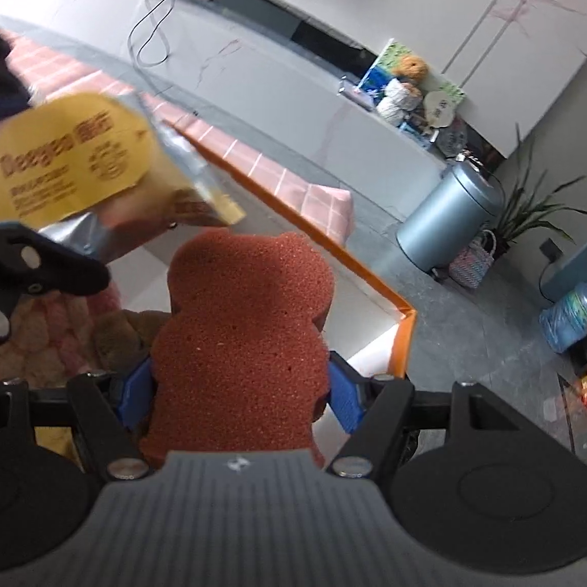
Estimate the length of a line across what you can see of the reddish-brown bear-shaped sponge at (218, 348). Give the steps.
Physical span ≈ 5.9 cm
Edge pixels: (153, 345), (328, 355)
Span in pixels = √((328 - 153)² + (355 - 345)²) = 175 px
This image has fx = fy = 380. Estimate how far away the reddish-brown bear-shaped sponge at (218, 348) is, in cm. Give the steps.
Depth = focal length × physical span / span in pixels = 380 × 5.9 / 175 = 12.8 cm
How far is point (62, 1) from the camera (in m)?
1.253
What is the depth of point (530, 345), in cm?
145.9
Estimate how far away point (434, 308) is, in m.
1.248
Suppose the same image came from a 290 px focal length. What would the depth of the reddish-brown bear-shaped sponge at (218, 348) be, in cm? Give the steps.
Depth = focal length × physical span / span in pixels = 290 × 5.9 / 175 = 9.8 cm
